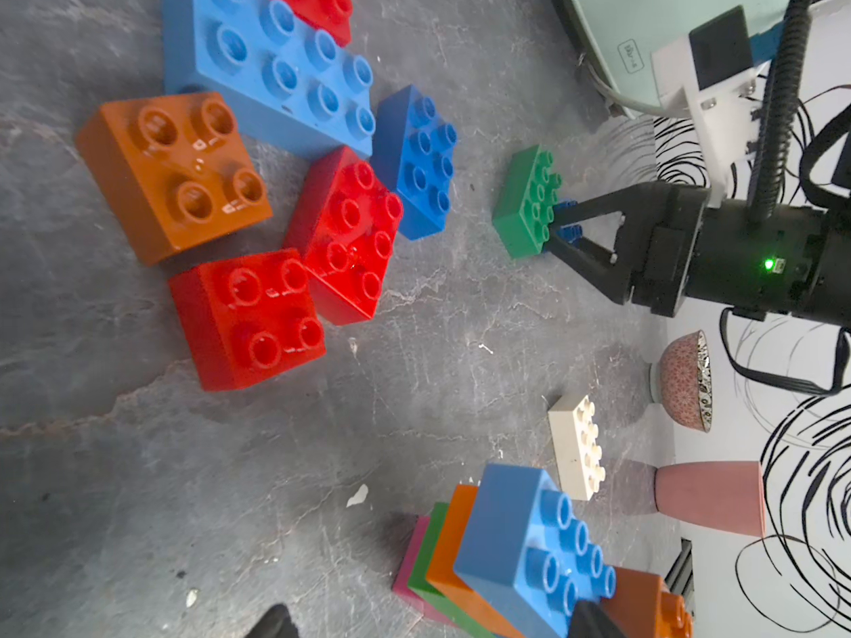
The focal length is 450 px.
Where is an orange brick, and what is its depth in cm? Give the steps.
Pixel: (162, 150)
Endpoints: (105, 197), (239, 137)
Apparent span = sqrt((239 - 105)^2 + (197 - 137)^2) = 147 px
Real span ≈ 3.6 cm
Distance = focal length * real span / apparent span = 450 * 3.6 / 147 = 11.0 cm
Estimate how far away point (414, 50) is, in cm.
22.3
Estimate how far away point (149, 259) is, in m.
0.117
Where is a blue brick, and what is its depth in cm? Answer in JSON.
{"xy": [293, 86], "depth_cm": 13.5}
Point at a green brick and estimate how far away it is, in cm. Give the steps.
Pixel: (523, 212)
Endpoints: (513, 257), (540, 146)
Apparent span = sqrt((540 - 513)^2 + (257 - 146)^2) = 114 px
Real span ≈ 7.0 cm
Distance = focal length * real span / apparent span = 450 * 7.0 / 114 = 27.6 cm
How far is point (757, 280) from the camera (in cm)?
24.6
